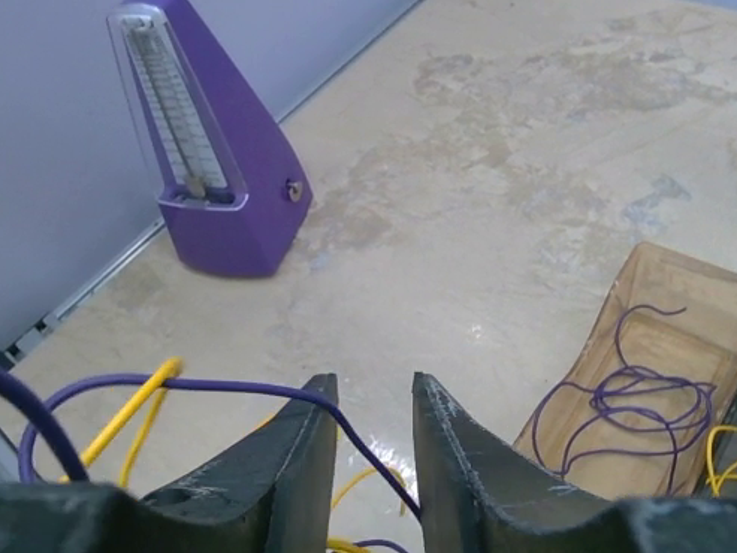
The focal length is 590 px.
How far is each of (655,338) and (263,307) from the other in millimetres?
285

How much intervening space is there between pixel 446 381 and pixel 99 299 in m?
0.311

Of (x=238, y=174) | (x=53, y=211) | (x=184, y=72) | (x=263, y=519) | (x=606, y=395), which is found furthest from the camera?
(x=53, y=211)

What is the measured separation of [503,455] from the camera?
8.9cm

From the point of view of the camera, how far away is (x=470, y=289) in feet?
1.431

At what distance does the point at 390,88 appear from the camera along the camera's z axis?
1.991 ft

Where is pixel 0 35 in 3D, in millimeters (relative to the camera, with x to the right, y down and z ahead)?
(-271, -177, 445)

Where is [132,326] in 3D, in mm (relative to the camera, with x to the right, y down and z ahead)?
(-194, 41, 482)

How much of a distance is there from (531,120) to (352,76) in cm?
20.3

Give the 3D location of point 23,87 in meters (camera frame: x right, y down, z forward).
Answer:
(-0.270, -0.147, 0.469)

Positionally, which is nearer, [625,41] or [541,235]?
[541,235]

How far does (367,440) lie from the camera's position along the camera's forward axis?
38.0 centimetres

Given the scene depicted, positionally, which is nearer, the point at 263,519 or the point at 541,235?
the point at 263,519

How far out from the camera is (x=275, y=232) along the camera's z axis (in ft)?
1.563

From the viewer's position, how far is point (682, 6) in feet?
1.943

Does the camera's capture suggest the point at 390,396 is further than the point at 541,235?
No

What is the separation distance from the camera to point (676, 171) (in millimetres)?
464

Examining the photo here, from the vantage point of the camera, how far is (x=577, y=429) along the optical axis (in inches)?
13.91

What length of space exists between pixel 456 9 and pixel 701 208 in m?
0.372

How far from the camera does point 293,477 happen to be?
0.080 metres

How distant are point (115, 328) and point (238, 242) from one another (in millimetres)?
131

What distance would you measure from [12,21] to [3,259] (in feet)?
0.624

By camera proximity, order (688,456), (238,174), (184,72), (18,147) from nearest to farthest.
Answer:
(688,456), (184,72), (238,174), (18,147)
